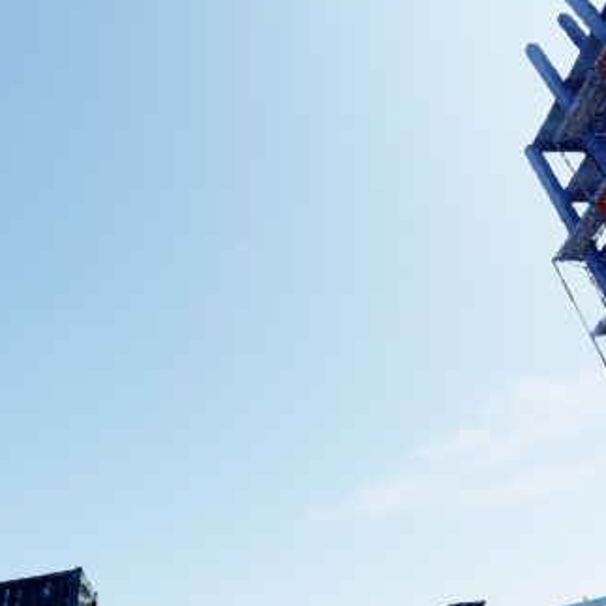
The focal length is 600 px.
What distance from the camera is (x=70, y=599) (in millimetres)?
14889

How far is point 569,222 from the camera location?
28.5 metres

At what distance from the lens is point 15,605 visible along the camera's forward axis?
1481cm

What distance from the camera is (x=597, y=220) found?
81.8 ft

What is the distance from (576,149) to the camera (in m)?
31.8

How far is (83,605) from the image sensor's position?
15.9m
